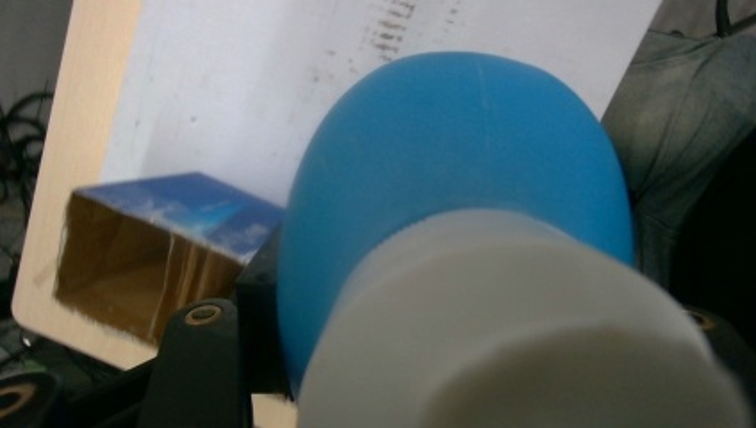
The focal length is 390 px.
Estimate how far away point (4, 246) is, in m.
1.219
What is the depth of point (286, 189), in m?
0.442
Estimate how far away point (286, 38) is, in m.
0.412
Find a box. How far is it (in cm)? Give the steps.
Location: (152, 248)
Endpoints: (121, 330), (191, 174)
Size in the image = sqrt((191 - 121)**2 + (330 - 174)**2) = 171 px
Real size ~ 16.7 cm
Depth = focal length * real size / size in the image = 390 * 16.7 / 171 = 38.1 cm
